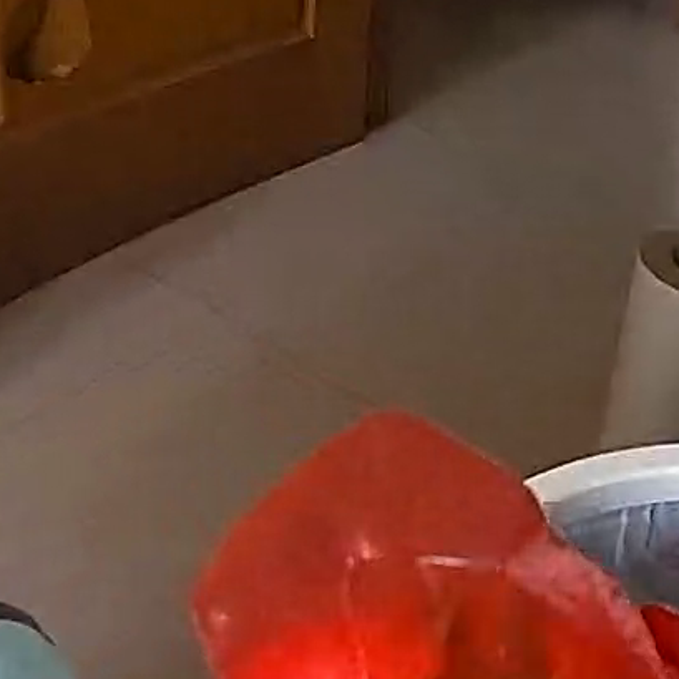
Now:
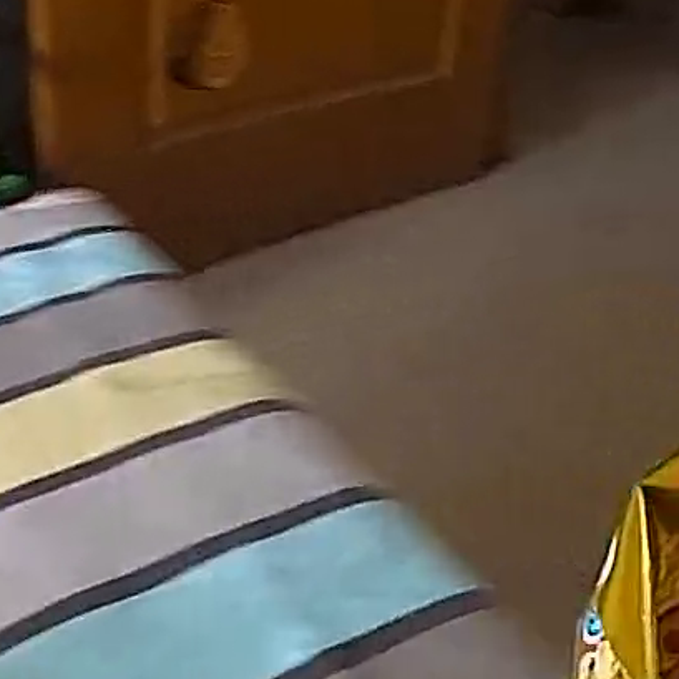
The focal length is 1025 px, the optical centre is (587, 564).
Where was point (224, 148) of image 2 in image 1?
[77, 140]
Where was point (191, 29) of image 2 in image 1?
[27, 19]
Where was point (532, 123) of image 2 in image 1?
[419, 79]
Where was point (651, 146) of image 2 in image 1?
[547, 91]
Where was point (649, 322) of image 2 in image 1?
[546, 278]
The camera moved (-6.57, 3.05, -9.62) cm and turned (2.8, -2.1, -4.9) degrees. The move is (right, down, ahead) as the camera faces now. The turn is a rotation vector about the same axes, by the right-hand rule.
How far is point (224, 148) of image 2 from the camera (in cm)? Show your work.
Match in image 1: (77, 140)
Lens distortion: too large to triangulate
Depth ≈ 121.4 cm
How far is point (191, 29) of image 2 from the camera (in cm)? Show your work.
Match in image 1: (27, 19)
Lens distortion: too large to triangulate
Depth ≈ 105.8 cm
